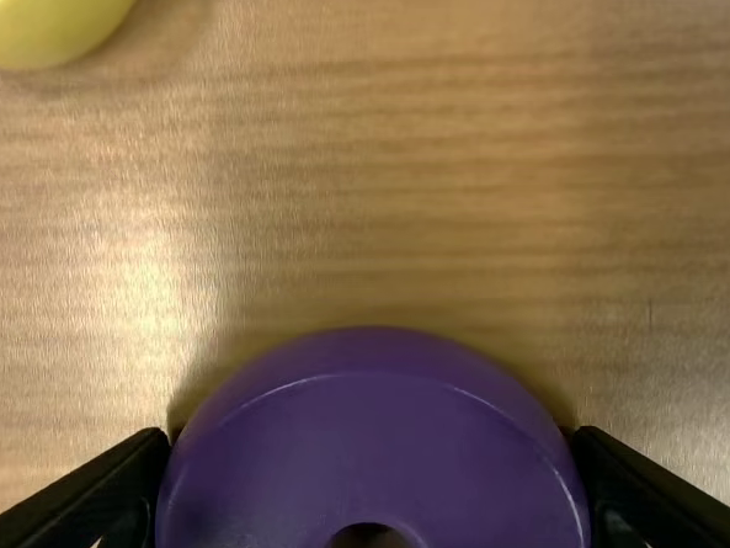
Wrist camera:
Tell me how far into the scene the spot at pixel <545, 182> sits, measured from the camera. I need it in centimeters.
Somewhere near 8.7 centimeters.
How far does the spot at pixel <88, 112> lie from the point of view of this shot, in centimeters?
The spot at pixel <88, 112> sits about 8.8 centimeters away.
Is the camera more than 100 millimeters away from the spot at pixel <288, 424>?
No.
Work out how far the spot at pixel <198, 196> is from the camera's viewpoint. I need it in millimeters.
It's roughly 90 millimeters from the lens.
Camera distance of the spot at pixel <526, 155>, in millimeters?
86 millimeters from the camera.
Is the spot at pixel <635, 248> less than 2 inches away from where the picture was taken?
No.
